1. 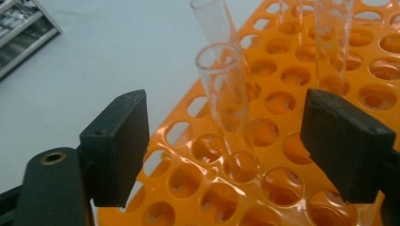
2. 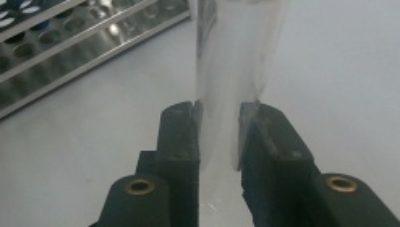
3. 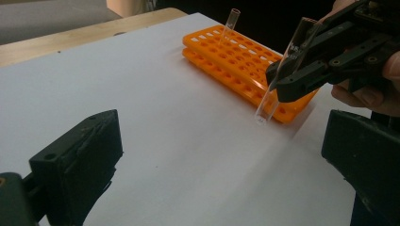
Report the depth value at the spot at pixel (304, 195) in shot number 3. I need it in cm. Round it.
25
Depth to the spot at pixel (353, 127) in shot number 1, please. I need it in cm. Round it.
7
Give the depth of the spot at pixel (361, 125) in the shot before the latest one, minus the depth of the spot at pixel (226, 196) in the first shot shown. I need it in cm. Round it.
13
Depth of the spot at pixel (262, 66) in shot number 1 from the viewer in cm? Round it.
17
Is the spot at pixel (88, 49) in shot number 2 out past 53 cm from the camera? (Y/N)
N
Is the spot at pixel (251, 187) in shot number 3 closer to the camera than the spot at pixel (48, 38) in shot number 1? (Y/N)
Y
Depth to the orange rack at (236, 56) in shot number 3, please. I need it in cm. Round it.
36
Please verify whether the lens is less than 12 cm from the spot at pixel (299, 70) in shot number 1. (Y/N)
N
